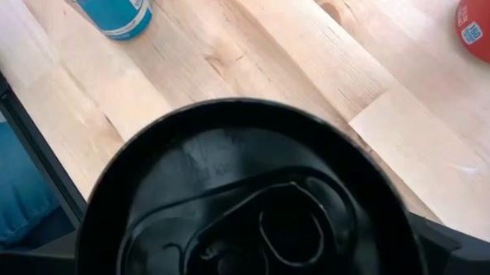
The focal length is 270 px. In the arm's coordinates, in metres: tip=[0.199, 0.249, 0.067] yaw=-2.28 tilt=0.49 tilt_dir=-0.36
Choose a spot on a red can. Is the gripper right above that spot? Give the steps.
Red can: pixel (483, 31)
Going straight down, the gripper lands at: (266, 186)
Error right in the picture ≈ 0.133 m
Error up in the picture ≈ 0.095 m
Picture right, in the arm's axes = (cos(yaw), sin(yaw)) = (cos(-2.28), sin(-2.28)) = (-0.651, -0.759)
Picture up, in the arm's axes = (-sin(yaw), cos(yaw)) = (0.759, -0.651)
Move = error right × picture right + error up × picture up = 0.133 × (-0.651, -0.759) + 0.095 × (0.759, -0.651) = (-0.014, -0.163) m
Target = tip + move = (0.199, 0.249) + (-0.014, -0.163) = (0.185, 0.086) m
Length of the move = √((-0.014)² + (-0.163)²) = 0.164 m
Lined up (within 0.02 m)? 0.164 ≥ 0.02, so no
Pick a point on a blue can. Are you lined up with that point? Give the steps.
Blue can: pixel (121, 16)
Going straight down, the gripper lands at: (266, 186)
Error right in the picture ≈ -0.105 m
Error up in the picture ≈ 0.127 m
Picture right, in the arm's axes = (cos(yaw), sin(yaw)) = (cos(-2.28), sin(-2.28)) = (-0.651, -0.759)
Picture up, in the arm's axes = (-sin(yaw), cos(yaw)) = (0.759, -0.651)
Move = error right × picture right + error up × picture up = -0.105 × (-0.651, -0.759) + 0.127 × (0.759, -0.651) = (0.165, -0.003) m
Target = tip + move = (0.199, 0.249) + (0.165, -0.003) = (0.364, 0.246) m
Length of the move = √(0.165² + (-0.003)²) = 0.165 m
Lined up (within 0.02 m)? 0.165 ≥ 0.02, so no
